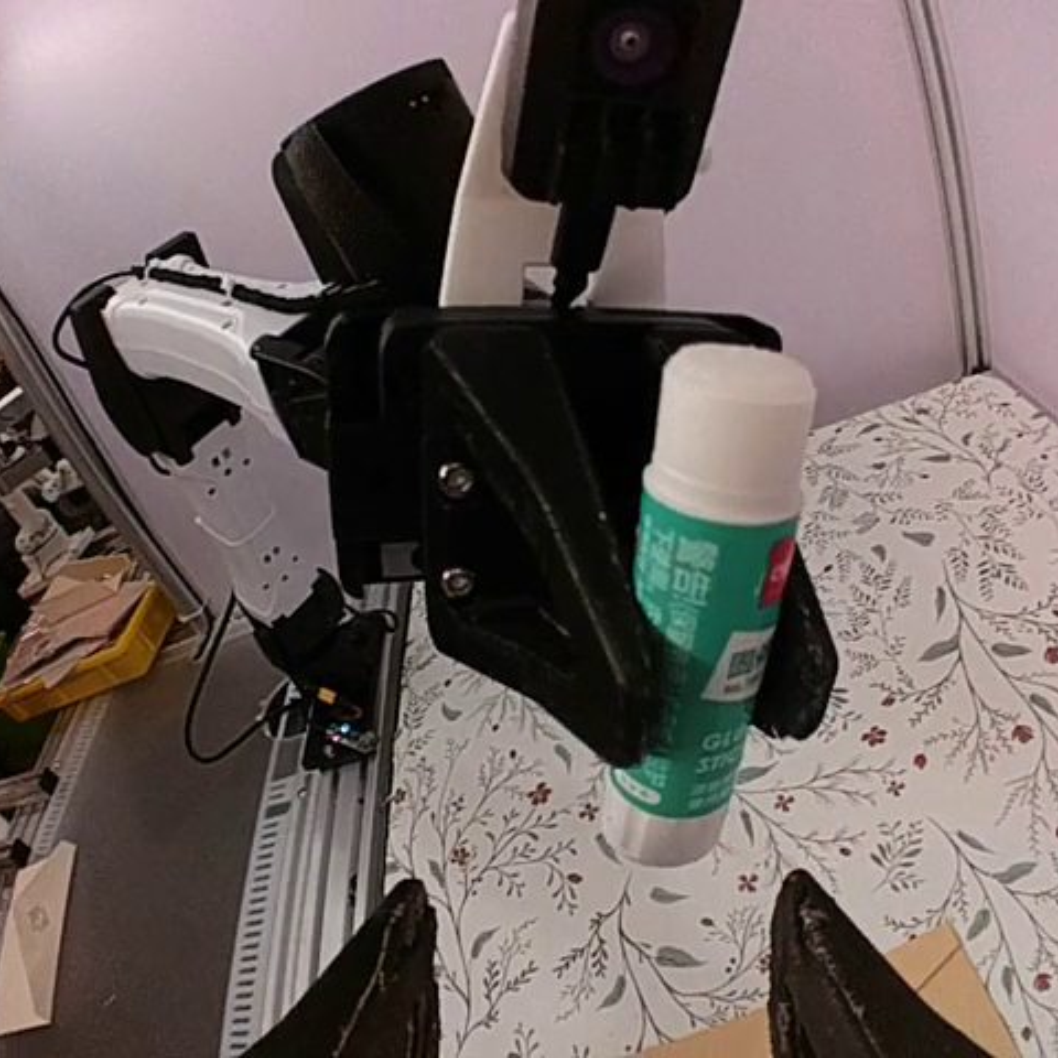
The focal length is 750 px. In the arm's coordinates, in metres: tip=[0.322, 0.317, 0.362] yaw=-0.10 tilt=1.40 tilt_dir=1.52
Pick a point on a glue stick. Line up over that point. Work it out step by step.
Glue stick: pixel (724, 501)
Spot straight below the gripper: below the picture
Offset right in the picture ≈ 0.029 m
Offset up in the picture ≈ 0.022 m
Picture right, in the arm's axes = (cos(yaw), sin(yaw)) = (cos(-0.10), sin(-0.10)) = (0.995, -0.100)
Picture up, in the arm's axes = (-sin(yaw), cos(yaw)) = (0.100, 0.995)
Move = offset right * picture right + offset up * picture up = 0.029 * (0.995, -0.100) + 0.022 * (0.100, 0.995) = (0.031, 0.019) m
Target = tip + move = (0.322, 0.317) + (0.031, 0.019) = (0.353, 0.336) m
Distance to move = sqrt(0.031^2 + 0.019^2) = 0.036 m
Lined up before the move (within 0.02 m)? 0.036 >= 0.02, so no
